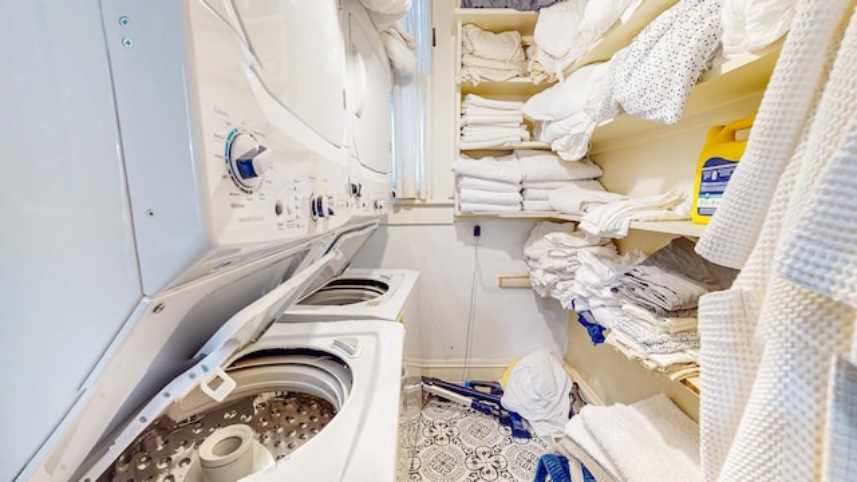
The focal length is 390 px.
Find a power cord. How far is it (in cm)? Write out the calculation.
Location: (472, 303)
Opposite edges: (465, 382), (478, 225)
Apparent size = √((478 − 465)² + (382 − 225)²) = 158 px
True size ≈ 82.1 cm
Depth = focal length × true size ÷ apparent size = 390 × 82.1 ÷ 158 = 202.7 cm
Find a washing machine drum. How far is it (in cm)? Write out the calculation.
Location: (346, 292)
Opposite edges: (299, 301), (388, 285)
Apparent size = √((388 − 299)² + (301 − 285)²) = 90 px
True size ≈ 35.4 cm
Depth = focal length × true size ÷ apparent size = 390 × 35.4 ÷ 90 = 153.4 cm
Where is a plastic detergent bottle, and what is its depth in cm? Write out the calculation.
Location: (717, 166)
Opposite edges: (695, 221), (735, 121)
Apparent size = √((735 − 695)² + (221 − 121)²) = 108 px
True size ≈ 25.8 cm
Depth = focal length × true size ÷ apparent size = 390 × 25.8 ÷ 108 = 93.2 cm
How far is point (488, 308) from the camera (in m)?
2.064
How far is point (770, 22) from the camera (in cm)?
73.1
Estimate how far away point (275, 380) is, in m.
0.999
